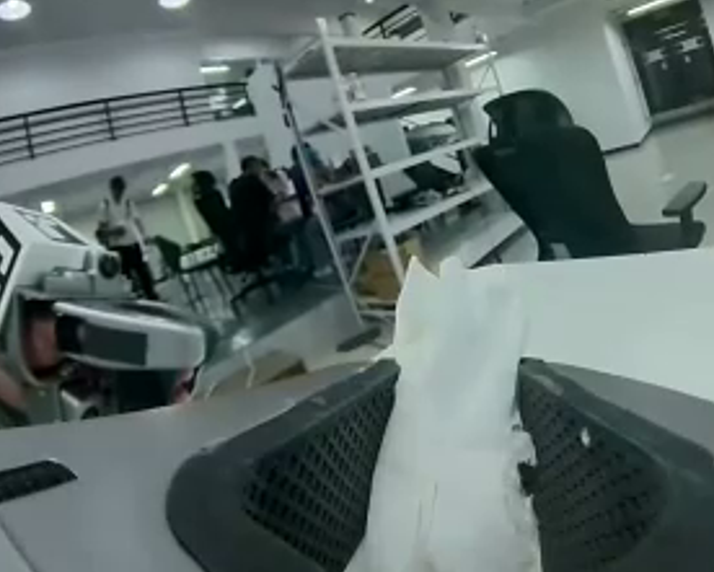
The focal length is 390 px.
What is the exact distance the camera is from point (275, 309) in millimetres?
3084

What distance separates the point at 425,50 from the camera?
2656 mm

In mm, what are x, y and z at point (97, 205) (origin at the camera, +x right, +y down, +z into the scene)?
(-3270, -817, 4632)

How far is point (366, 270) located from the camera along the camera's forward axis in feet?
8.79

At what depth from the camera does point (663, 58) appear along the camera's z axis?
3348 millimetres

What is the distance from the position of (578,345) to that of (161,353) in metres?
0.39

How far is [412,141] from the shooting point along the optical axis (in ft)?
10.03

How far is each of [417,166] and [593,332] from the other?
11.473 ft

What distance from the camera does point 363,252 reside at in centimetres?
256.5

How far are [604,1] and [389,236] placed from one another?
174.31 inches

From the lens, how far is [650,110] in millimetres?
3813

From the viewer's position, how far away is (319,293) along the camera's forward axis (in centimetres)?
308.6

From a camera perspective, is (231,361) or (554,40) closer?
(231,361)

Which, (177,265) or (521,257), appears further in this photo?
(177,265)

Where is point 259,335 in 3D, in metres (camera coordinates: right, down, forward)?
(-0.617, 0.319, 2.616)

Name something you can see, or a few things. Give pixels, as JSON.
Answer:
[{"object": "white tissue", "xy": [441, 526]}]

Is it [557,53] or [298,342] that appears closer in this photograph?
[298,342]

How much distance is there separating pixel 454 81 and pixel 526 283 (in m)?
3.70
